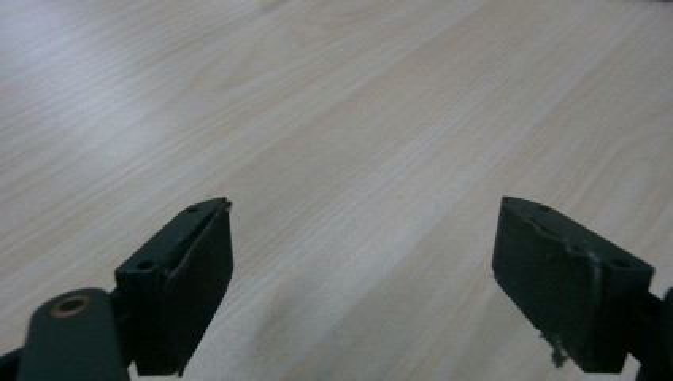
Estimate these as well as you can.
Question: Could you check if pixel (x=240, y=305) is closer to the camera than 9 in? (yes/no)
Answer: Yes.

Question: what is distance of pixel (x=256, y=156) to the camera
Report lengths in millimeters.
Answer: 162 mm.

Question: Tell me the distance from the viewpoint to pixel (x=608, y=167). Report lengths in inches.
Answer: 6.1 in.

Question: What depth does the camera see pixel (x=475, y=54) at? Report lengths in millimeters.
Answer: 202 mm.

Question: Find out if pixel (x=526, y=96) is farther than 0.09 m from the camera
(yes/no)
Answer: Yes.

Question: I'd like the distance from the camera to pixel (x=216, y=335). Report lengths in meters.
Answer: 0.119 m.

